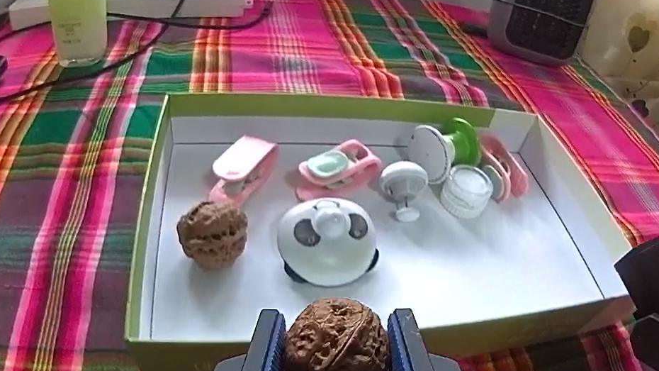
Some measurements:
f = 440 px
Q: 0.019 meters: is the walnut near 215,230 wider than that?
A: yes
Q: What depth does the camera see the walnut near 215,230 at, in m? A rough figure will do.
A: 0.18 meters
